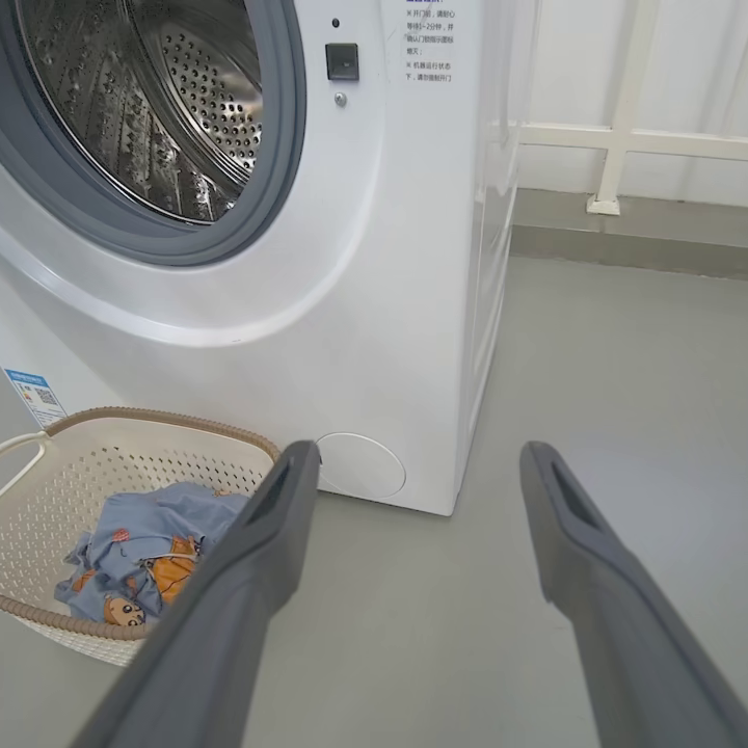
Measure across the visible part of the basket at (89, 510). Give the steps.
Physical span: about 21.7 cm
Edge pixels: (13, 615), (162, 411)
Span in pixels = sqrt((162 - 13)^2 + (615 - 411)^2) = 253 px
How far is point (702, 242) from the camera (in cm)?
94.6
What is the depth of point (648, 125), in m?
1.005
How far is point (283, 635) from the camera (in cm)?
47.4
